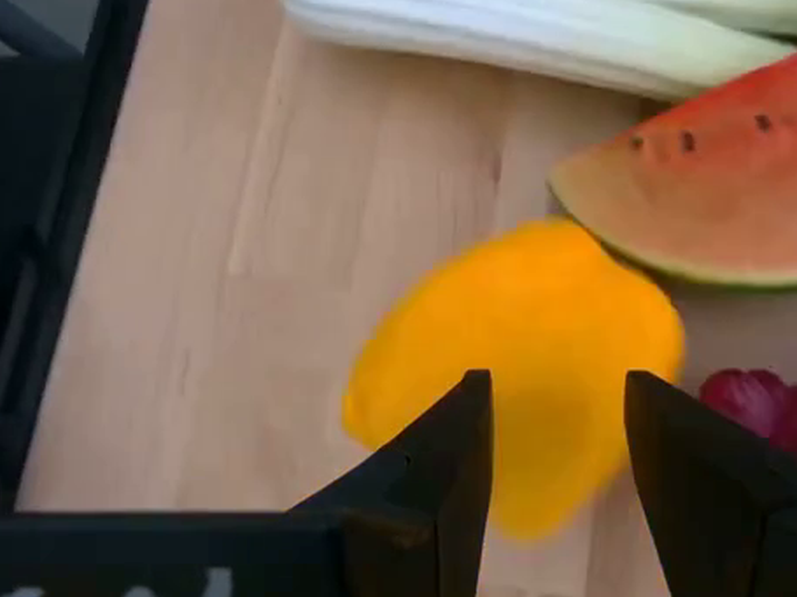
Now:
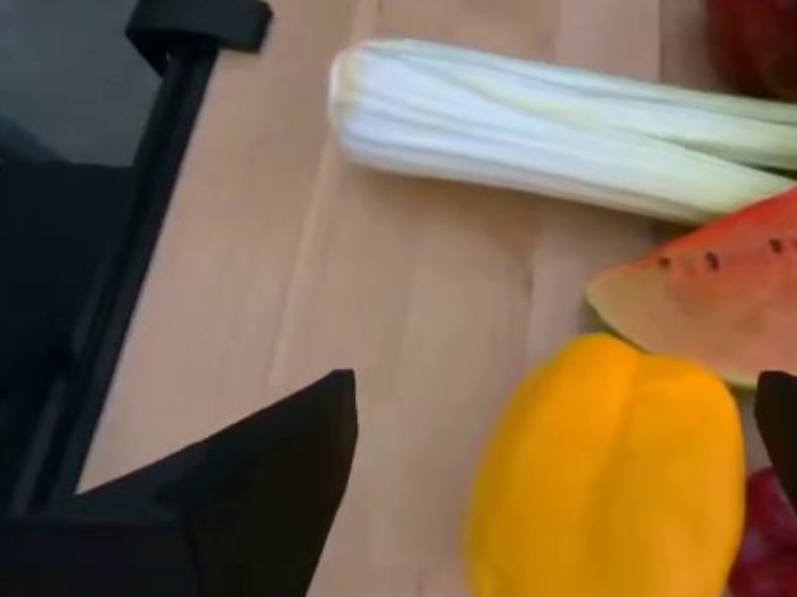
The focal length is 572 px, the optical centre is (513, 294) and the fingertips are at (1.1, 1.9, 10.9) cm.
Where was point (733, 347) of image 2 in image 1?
[701, 239]
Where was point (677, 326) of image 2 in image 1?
[642, 215]
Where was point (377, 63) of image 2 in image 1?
out of view
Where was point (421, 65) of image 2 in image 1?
out of view
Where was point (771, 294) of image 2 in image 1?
[750, 180]
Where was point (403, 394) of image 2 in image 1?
[358, 290]
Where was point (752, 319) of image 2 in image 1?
[726, 207]
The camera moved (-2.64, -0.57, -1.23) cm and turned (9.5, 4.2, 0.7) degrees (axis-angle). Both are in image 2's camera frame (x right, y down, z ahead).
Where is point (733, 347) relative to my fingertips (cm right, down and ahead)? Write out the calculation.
Match in image 1: (701, 239)
Lens distortion: small
Without the rotation = (701, 239) rotated by (-9.5, -4.2, -0.7) degrees = (655, 332)
Parallax in x = 655 - 733 = -78 px
Pixels from centre = 655 - 513 = 142 px
Depth = (focal length * move right - pixels from centre * move ahead) / parallax = (572 * (-2.64) - 142 * (-1.23)) / (-78) = (-1510.08 - (-174.66)) / (-78) = -1335.42 / (-78) = 17.1 cm
Right of the camera = (x - centre x) * depth / focal length = (733 - 513) * 17.1 / 572 = 6.6 cm
Down from the camera = (y - centre y) * depth / focal length = (347 - 294) * 17.1 / 572 = 1.6 cm
From the fingertips = (right, down, depth) - fingertips = (6.6, 1.6, 17.1) - (1.1, 1.9, 10.9) = (5.5, -0.3, 6.2) cm
Between the fingers? no
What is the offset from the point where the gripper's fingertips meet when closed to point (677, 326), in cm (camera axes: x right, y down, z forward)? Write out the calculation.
Match in image 1: (642, 215)
Lens distortion: small
Without the rotation = (642, 215) rotated by (-9.5, -4.2, -0.7) degrees = (597, 310)
Parallax in x = 597 - 677 = -80 px
Pixels from centre = 597 - 513 = 84 px
Depth = (focal length * move right - pixels from centre * move ahead) / parallax = (572 * (-2.64) - 84 * (-1.23)) / (-80) = (-1510.08 - (-103.32)) / (-80) = -1406.76 / (-80) = 17.6 cm
Right of the camera = (x - centre x) * depth / focal length = (677 - 513) * 17.6 / 572 = 5.0 cm
Down from the camera = (y - centre y) * depth / focal length = (326 - 294) * 17.6 / 572 = 1.0 cm
From the fingertips = (right, down, depth) - fingertips = (5.0, 1.0, 17.6) - (1.1, 1.9, 10.9) = (3.9, -0.9, 6.7) cm
Between the fingers? no
